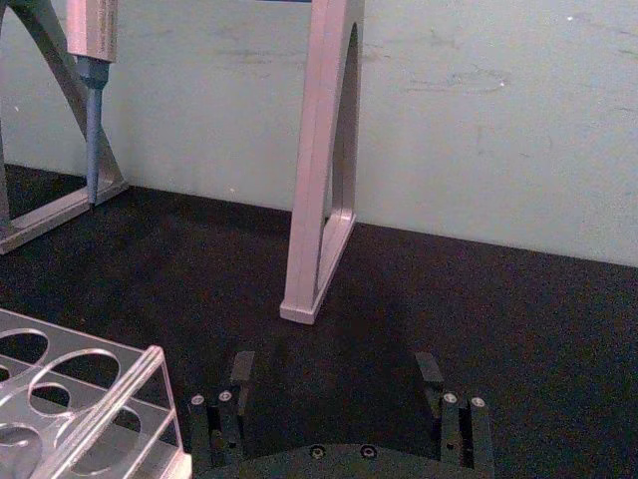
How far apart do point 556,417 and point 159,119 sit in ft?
1.49

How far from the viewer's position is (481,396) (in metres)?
0.23

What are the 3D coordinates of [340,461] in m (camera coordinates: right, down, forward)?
(0.006, 0.056, 0.099)

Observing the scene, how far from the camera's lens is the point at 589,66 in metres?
0.32

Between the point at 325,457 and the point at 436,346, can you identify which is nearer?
the point at 325,457

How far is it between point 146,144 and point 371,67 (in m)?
0.28

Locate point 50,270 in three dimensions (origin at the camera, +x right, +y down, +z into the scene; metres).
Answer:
(-0.223, 0.026, 0.326)

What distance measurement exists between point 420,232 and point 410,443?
0.803 ft

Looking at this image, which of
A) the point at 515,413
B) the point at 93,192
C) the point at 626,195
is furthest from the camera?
the point at 626,195

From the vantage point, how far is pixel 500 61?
33.1 cm

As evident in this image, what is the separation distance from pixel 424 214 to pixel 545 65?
16.6 centimetres

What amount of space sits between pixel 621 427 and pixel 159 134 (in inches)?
19.07

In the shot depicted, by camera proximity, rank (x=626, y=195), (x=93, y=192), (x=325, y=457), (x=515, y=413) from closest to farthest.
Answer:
1. (x=325, y=457)
2. (x=515, y=413)
3. (x=93, y=192)
4. (x=626, y=195)

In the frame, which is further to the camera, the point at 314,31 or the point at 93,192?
the point at 93,192

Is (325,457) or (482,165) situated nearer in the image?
(325,457)

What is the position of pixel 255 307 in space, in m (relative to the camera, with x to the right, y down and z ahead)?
(-0.046, 0.052, 0.299)

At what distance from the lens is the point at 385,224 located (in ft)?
1.39

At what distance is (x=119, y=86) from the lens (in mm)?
440

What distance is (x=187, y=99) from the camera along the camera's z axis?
425 millimetres

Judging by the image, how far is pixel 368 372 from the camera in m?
0.25

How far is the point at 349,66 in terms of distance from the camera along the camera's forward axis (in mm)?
288

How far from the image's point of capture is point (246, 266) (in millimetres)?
345

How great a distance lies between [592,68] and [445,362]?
0.27 m
